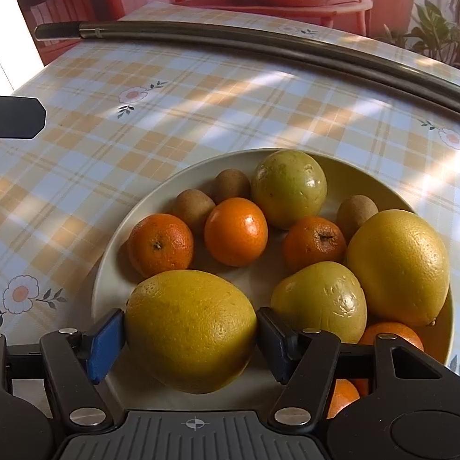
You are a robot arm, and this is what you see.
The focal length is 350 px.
The width of the large yellow grapefruit located at (191, 322) is 4.9 cm.
When the cream bowl located at (361, 175) and the large yellow grapefruit located at (191, 322) are compared by distance to the camera, the closer is the large yellow grapefruit.
